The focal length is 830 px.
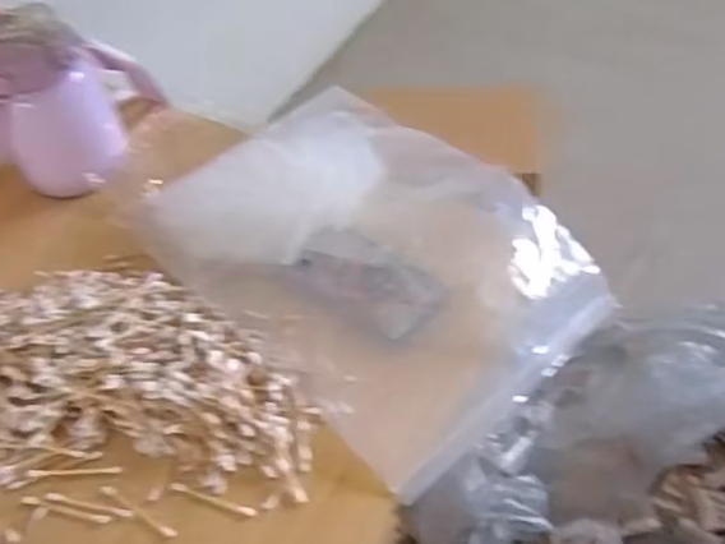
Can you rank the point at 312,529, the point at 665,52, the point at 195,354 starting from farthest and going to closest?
the point at 665,52 → the point at 195,354 → the point at 312,529

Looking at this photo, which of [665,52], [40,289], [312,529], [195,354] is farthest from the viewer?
[665,52]

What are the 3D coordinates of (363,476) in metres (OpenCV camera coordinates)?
(0.000, 0.147, 0.597)

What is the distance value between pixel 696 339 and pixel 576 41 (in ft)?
3.09

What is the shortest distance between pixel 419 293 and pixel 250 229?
0.526 ft

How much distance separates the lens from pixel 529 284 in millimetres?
704

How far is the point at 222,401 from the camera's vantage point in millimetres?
616

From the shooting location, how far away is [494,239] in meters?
0.73

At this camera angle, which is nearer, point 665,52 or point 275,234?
point 275,234

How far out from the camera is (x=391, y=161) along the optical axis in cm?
78.6

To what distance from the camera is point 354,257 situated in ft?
2.37

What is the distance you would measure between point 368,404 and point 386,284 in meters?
0.10

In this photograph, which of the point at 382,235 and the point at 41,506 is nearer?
the point at 41,506

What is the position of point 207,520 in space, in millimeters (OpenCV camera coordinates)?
(-110, 176, 594)

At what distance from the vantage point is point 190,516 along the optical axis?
0.60 m

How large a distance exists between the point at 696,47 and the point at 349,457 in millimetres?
1496

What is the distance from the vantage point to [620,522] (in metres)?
1.04

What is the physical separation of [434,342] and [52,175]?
40.2 centimetres

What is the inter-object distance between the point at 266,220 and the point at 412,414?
0.739ft

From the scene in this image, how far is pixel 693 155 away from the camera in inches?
67.75

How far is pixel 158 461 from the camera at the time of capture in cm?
62.6

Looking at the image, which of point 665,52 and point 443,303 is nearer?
point 443,303

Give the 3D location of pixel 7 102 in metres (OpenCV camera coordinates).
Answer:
(-0.315, -0.150, 0.747)
